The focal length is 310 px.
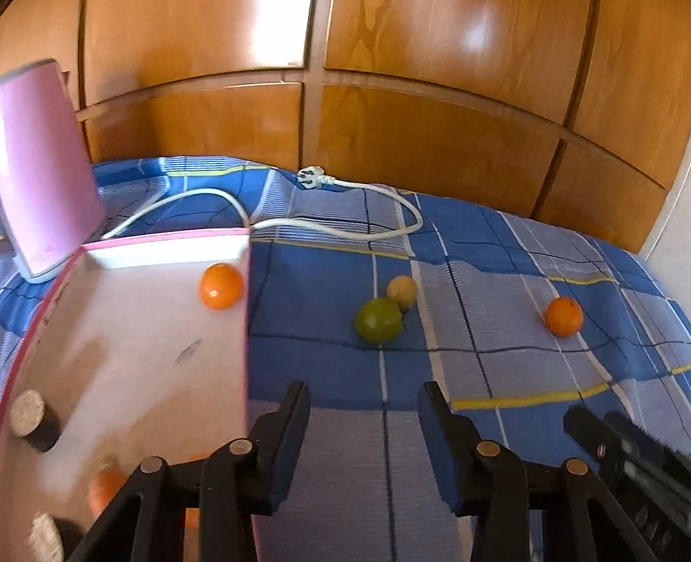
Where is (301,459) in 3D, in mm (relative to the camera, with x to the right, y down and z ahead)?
(-25, 96, 146)

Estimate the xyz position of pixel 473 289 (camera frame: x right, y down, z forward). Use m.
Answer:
(0.121, 0.007, 0.274)

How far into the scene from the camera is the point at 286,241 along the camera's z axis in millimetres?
289

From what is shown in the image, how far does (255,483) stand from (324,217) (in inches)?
11.33

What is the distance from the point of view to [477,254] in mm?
319

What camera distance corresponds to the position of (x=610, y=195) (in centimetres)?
41.0

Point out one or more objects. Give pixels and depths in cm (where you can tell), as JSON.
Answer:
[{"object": "green fruit", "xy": [379, 319], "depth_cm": 20.5}, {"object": "pale yellow fruit", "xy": [402, 293]}, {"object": "orange", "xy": [563, 316], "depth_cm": 22.6}, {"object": "pink-rimmed tray", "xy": [140, 359], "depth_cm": 17.6}, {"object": "pink kettle", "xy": [35, 178]}]

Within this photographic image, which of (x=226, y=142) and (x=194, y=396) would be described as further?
(x=226, y=142)

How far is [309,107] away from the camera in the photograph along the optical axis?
0.362 metres

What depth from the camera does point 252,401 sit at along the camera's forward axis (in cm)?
17.0

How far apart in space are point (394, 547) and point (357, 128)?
434 mm

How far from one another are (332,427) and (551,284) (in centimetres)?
29.4

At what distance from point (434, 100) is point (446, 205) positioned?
151 mm

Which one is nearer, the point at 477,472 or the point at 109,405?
the point at 477,472

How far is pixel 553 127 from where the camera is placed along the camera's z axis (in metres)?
0.353

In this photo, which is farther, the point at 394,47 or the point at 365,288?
the point at 394,47

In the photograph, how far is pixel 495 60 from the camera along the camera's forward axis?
0.989ft

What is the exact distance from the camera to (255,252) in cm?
27.6
